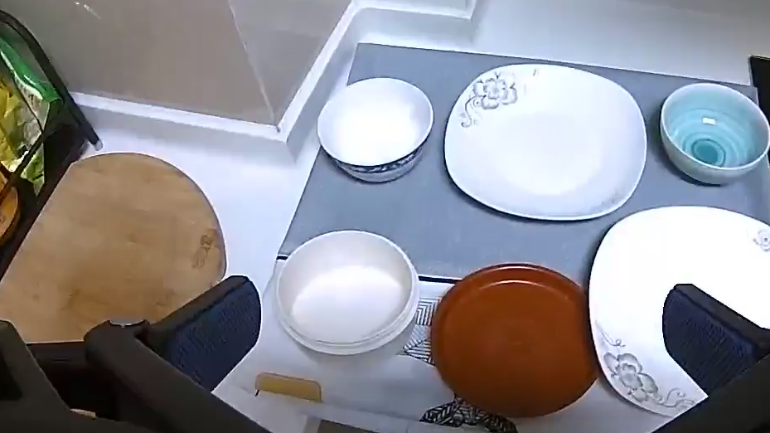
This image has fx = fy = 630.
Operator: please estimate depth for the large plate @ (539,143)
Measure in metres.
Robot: Maybe 0.669 metres.
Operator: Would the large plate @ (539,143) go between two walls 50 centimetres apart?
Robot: yes
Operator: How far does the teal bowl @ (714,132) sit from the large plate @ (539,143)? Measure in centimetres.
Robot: approx 20.1 centimetres
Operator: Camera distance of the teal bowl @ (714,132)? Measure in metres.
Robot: Somewhere near 0.663 metres.
